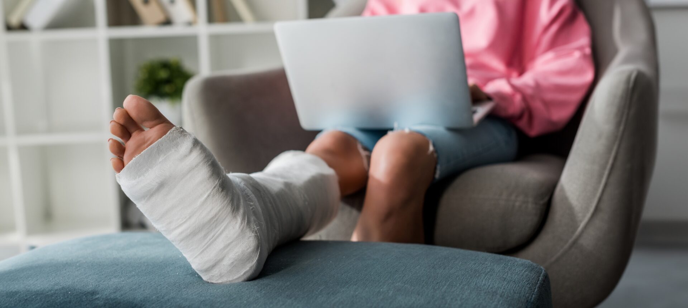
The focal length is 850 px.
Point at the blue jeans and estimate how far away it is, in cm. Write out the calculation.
Position in the image: (456, 144)
Edge pixels: (318, 136), (516, 147)
Span in pixels = √((516 − 318)² + (147 − 136)²) = 198 px
True span ≈ 34.4 cm
Depth = focal length × true span ÷ span in pixels = 850 × 34.4 ÷ 198 = 147.7 cm
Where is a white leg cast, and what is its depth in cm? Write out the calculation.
Position in the image: (228, 203)
Edge pixels: (123, 188), (334, 215)
Span in pixels = √((334 − 123)² + (215 − 188)²) = 213 px
True span ≈ 25.2 cm
Depth = focal length × true span ÷ span in pixels = 850 × 25.2 ÷ 213 = 100.6 cm
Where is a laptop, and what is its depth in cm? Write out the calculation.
Position in the image: (378, 72)
Edge pixels: (283, 59), (491, 103)
Span in pixels = √((491 − 283)² + (103 − 59)²) = 213 px
True span ≈ 34.1 cm
Depth = focal length × true span ÷ span in pixels = 850 × 34.1 ÷ 213 = 136.1 cm
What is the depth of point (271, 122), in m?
1.647
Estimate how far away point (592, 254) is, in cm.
132.4
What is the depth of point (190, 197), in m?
1.002
